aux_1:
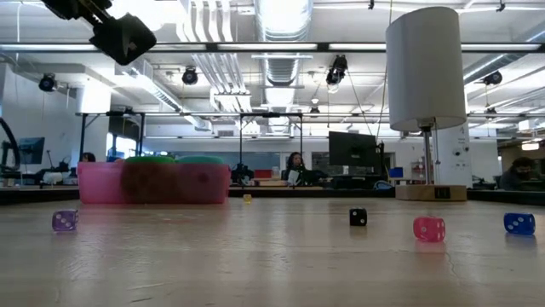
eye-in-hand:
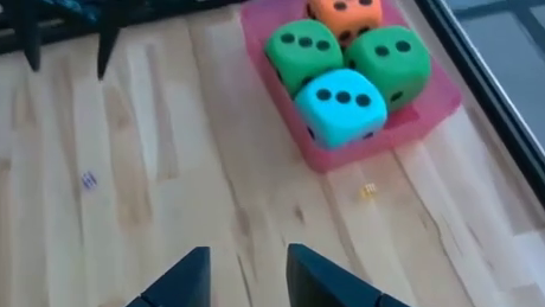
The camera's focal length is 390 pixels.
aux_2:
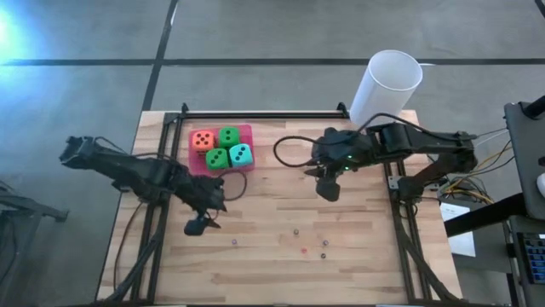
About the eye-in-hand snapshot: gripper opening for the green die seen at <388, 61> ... 9.8 centimetres
